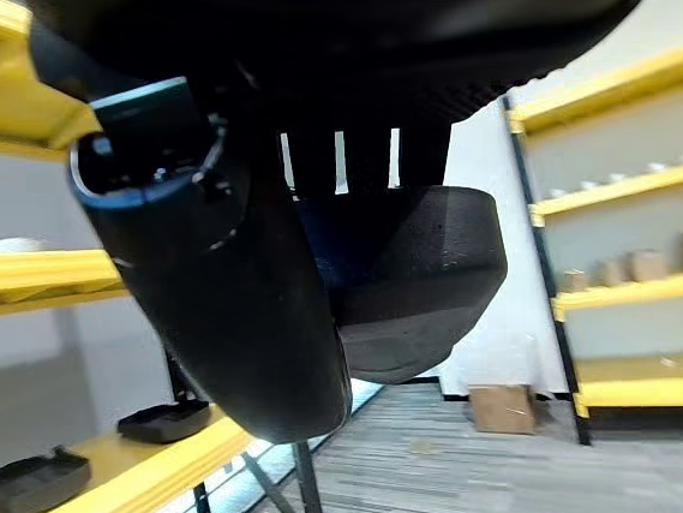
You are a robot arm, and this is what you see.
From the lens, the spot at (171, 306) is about 6.5cm away.
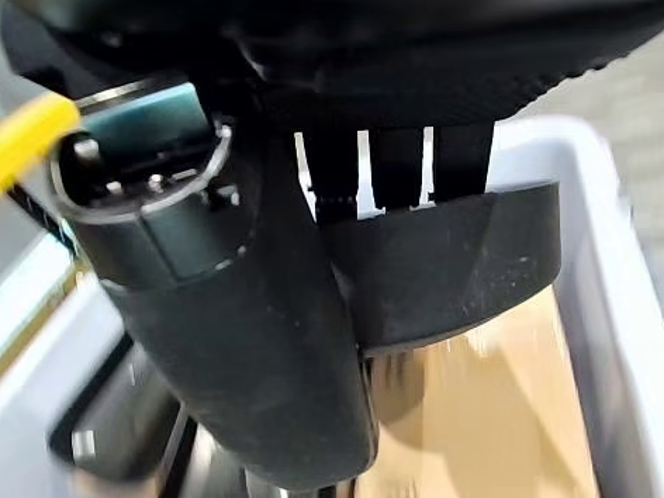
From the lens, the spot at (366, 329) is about 8.8cm away.
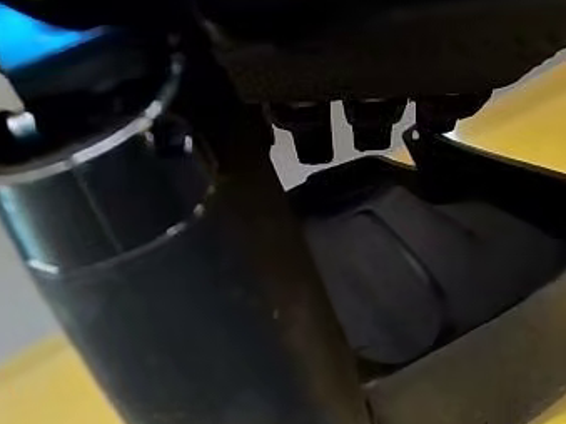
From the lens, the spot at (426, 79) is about 6.6cm away.
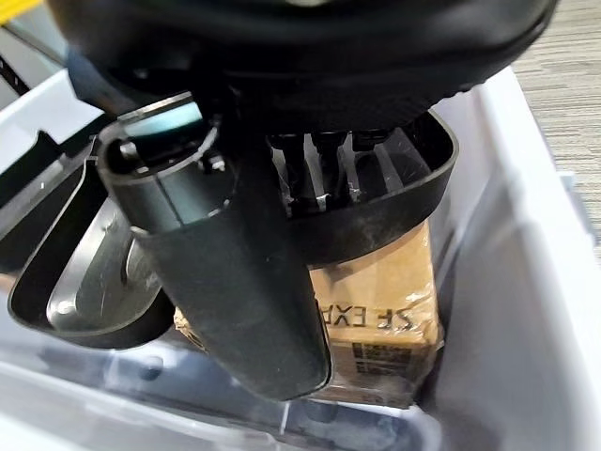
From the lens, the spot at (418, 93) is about 5.9cm away.
